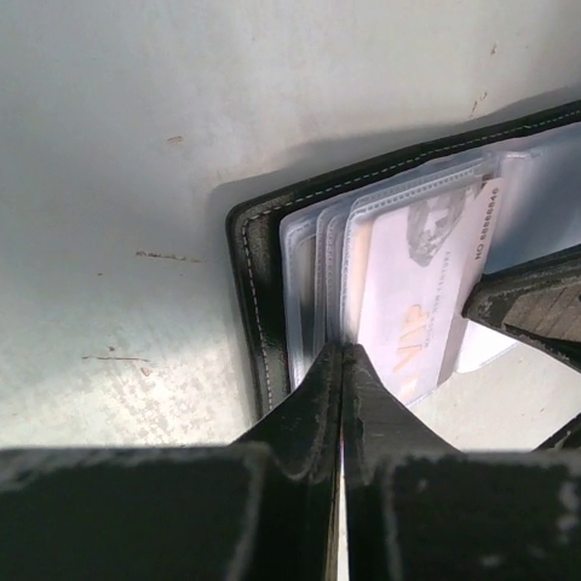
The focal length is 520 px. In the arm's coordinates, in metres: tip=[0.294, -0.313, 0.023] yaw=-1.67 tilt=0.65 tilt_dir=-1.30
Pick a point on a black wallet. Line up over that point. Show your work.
Black wallet: at (253, 217)
Where the gripper would land: (312, 324)
Error right in the picture ~ -0.016 m
Error up in the picture ~ 0.045 m
Picture right, in the arm's axes = (cos(yaw), sin(yaw)) = (cos(-1.67), sin(-1.67)) = (-0.099, -0.995)
Picture up, in the arm's axes = (-sin(yaw), cos(yaw)) = (0.995, -0.099)
Move = error right * picture right + error up * picture up = -0.016 * (-0.099, -0.995) + 0.045 * (0.995, -0.099) = (0.046, 0.011) m
Target = tip + move = (0.294, -0.313) + (0.046, 0.011) = (0.340, -0.302) m
Length of the move = sqrt(0.046**2 + 0.011**2) = 0.047 m
Already lined up (within 0.02 m)? 0.047 >= 0.02, so no
